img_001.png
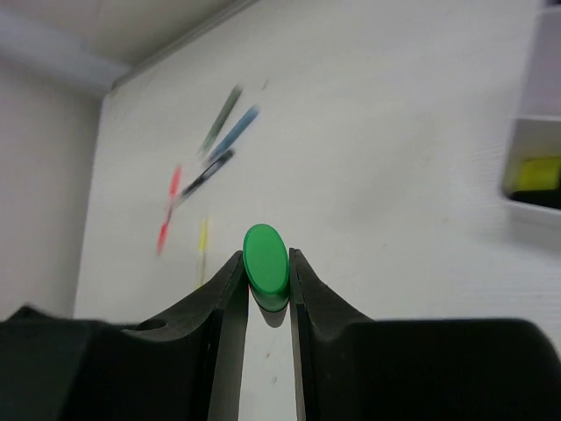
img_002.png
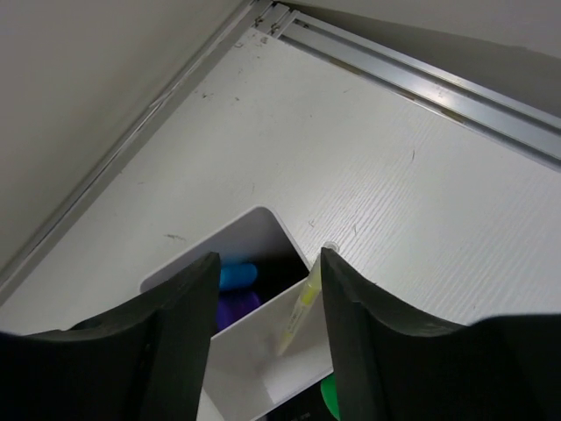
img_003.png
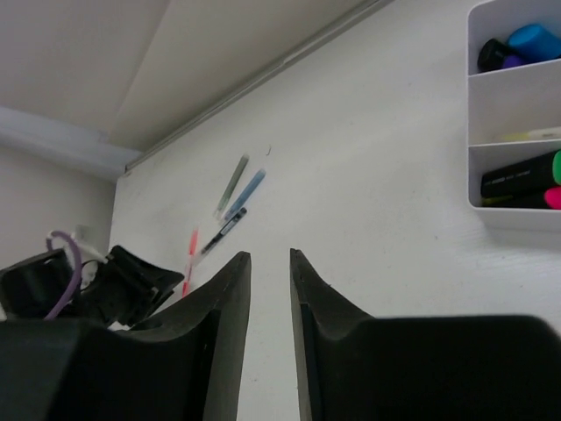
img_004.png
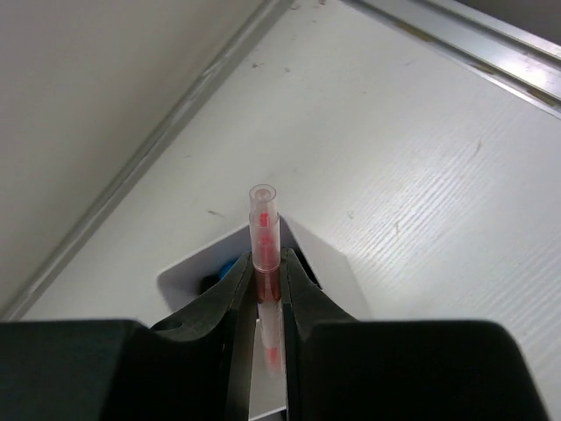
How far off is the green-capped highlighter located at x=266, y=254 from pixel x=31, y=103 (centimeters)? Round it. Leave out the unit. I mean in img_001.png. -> 89
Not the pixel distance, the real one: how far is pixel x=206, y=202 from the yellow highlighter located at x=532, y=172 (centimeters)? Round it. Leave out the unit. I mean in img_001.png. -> 39
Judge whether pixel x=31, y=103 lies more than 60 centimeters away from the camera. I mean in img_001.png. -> Yes
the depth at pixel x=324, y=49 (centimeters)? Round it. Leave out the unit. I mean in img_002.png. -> 42
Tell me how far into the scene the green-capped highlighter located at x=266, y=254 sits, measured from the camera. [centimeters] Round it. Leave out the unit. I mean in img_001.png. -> 12
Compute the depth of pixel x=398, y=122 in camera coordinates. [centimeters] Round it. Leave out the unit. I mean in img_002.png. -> 35
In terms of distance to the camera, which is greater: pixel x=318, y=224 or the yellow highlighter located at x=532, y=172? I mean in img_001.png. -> pixel x=318, y=224
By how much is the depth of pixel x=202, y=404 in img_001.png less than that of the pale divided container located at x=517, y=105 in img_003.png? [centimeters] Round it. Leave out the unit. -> 22
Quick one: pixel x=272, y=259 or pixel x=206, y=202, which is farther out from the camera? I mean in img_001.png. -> pixel x=206, y=202
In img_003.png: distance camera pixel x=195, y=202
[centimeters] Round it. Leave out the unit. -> 65
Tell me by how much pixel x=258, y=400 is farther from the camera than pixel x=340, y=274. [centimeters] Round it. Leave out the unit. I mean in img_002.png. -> 16
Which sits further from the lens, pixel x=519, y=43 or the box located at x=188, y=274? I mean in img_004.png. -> pixel x=519, y=43
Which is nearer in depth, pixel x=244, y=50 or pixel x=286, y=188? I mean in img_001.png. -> pixel x=286, y=188
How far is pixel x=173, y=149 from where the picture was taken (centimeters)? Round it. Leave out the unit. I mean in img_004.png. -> 42
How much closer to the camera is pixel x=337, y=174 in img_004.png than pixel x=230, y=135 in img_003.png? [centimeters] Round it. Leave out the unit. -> 31
